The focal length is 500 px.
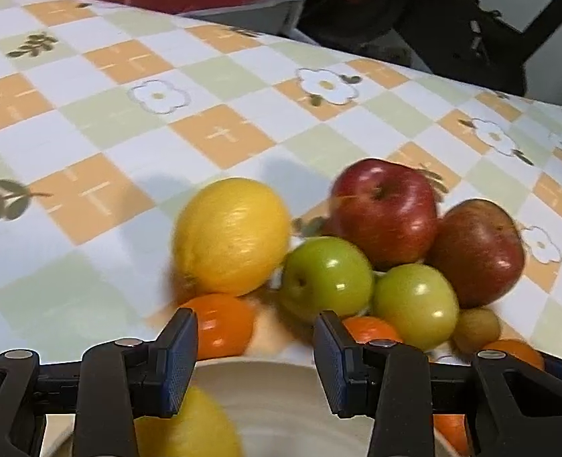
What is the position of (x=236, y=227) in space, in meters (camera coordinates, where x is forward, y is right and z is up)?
(0.225, -0.020, 0.001)

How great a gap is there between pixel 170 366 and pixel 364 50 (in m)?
1.502

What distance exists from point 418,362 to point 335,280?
0.456 ft

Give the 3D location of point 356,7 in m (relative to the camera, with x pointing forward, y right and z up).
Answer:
(1.326, 0.221, 0.626)

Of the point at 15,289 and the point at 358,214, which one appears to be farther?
the point at 358,214

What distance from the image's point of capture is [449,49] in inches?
49.15

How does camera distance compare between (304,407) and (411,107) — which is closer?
(304,407)

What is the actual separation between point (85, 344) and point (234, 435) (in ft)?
0.309

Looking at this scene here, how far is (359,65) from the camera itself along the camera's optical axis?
48.4cm

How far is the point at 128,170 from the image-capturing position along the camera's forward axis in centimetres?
29.5

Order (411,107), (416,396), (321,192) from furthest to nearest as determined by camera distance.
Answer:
(411,107)
(321,192)
(416,396)

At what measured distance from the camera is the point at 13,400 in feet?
0.245

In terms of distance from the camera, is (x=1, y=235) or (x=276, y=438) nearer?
(x=276, y=438)

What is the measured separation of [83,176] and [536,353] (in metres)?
0.282

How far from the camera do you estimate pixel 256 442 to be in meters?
0.204

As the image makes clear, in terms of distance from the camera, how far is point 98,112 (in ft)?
1.054

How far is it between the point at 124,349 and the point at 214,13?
1.132 meters

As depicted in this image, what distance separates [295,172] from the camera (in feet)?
1.113

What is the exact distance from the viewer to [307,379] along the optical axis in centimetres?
21.2

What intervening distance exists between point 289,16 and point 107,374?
4.572 feet

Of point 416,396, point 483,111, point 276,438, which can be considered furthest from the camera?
point 483,111

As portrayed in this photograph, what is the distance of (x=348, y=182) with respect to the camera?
10.81 inches

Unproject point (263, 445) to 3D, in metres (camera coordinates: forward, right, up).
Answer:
(0.204, -0.007, -0.094)
